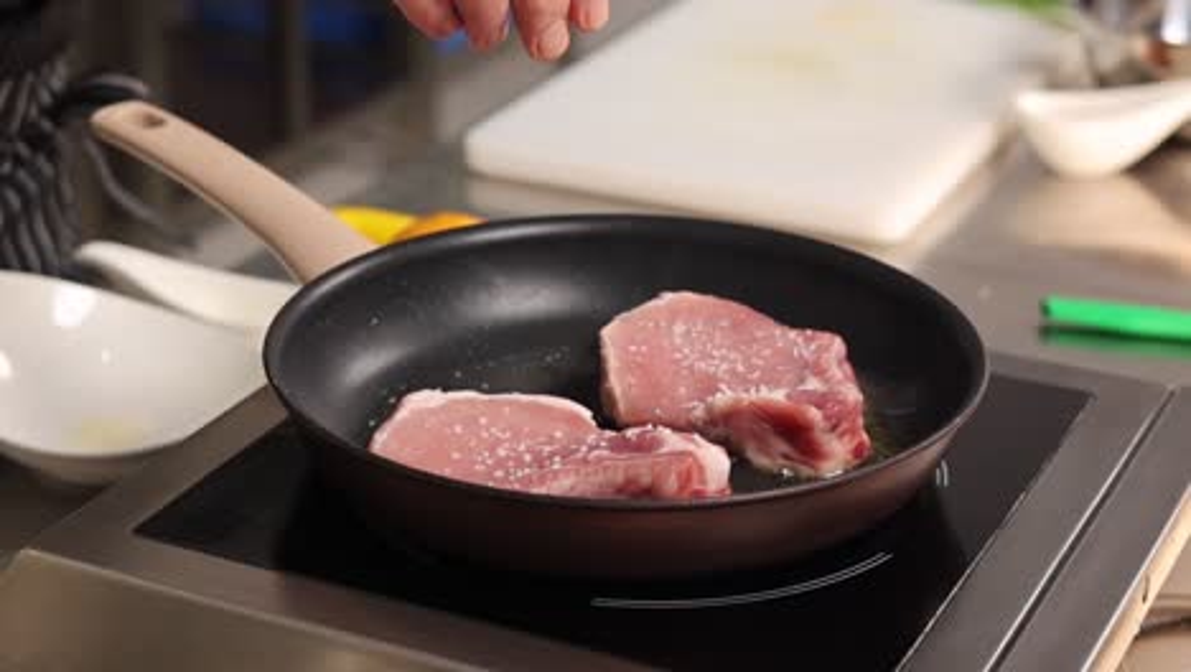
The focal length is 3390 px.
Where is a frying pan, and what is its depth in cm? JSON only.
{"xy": [550, 347], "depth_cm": 138.8}
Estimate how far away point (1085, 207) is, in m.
1.682
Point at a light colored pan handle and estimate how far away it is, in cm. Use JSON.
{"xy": [232, 187], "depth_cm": 142.2}
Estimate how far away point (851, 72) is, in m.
1.828
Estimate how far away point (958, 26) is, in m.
1.895
